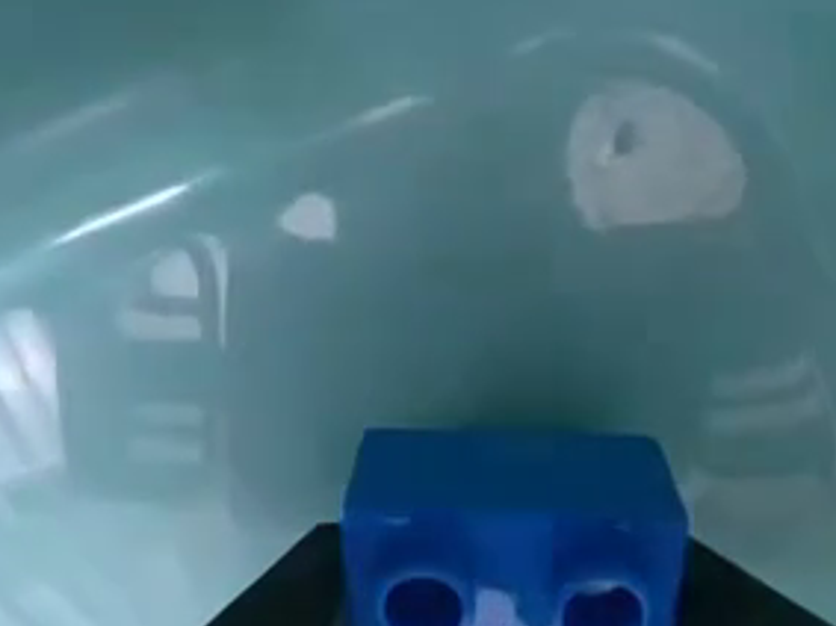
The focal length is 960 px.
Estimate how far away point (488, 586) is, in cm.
8.7
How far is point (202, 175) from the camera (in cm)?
10.3
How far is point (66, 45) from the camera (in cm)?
10.1
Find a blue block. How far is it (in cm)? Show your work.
Pixel: (512, 524)
Endpoints: (351, 607), (673, 612)
Span in the image = sqrt((673 - 351)**2 + (612 - 607)**2) = 322 px
Actual span ~ 3.0 cm
Depth = focal length * actual span / span in the image = 960 * 3.0 / 322 = 8.9 cm
